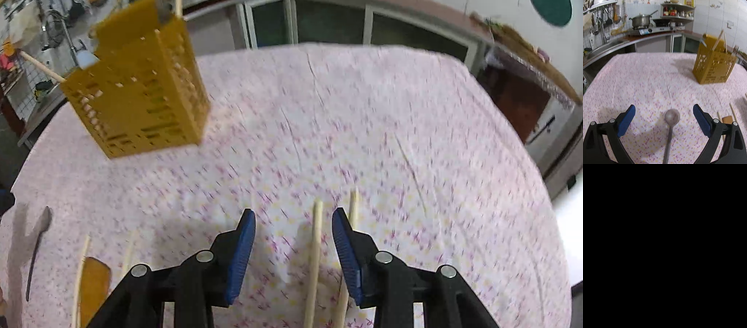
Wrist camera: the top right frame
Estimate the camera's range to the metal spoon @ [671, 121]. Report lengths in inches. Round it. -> 6 inches
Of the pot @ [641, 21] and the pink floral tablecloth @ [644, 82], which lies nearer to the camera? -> The pink floral tablecloth
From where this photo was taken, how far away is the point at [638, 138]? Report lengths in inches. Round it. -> 5 inches
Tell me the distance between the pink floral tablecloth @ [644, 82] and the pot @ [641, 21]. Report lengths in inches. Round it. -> 36 inches
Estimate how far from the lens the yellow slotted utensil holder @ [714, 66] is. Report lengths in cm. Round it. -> 21 centimetres
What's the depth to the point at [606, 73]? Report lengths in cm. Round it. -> 27 centimetres
